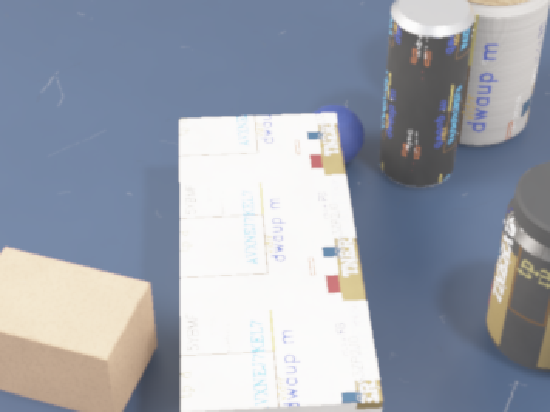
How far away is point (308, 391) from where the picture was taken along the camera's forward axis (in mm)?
592

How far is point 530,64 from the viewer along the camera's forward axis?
0.793 meters

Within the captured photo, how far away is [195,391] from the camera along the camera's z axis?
0.593 m

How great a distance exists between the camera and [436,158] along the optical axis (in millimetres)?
779

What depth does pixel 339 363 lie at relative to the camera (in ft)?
1.988

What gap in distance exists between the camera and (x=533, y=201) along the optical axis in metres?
0.622

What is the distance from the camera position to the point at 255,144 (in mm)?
738

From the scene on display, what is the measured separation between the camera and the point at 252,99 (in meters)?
0.874

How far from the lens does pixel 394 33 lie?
72.7 cm
